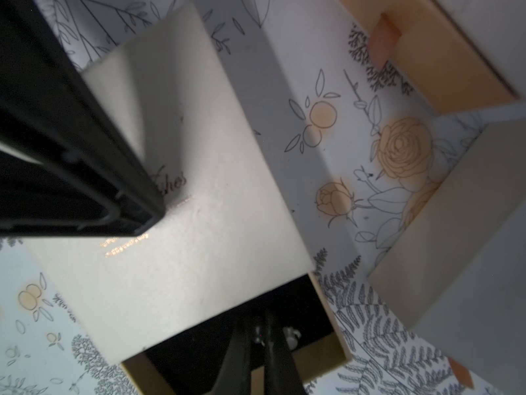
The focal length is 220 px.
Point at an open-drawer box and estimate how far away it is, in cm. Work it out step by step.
Position in the image: (141, 287)
Endpoints: (54, 282), (274, 180)
Size in pixels = √((274 − 54)² + (282 − 180)²) = 242 px
True size ≈ 9.1 cm
Depth = focal length × true size ÷ size in pixels = 220 × 9.1 ÷ 242 = 8.3 cm
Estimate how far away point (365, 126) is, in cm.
10.6
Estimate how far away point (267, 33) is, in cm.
9.8
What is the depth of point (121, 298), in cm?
8.5
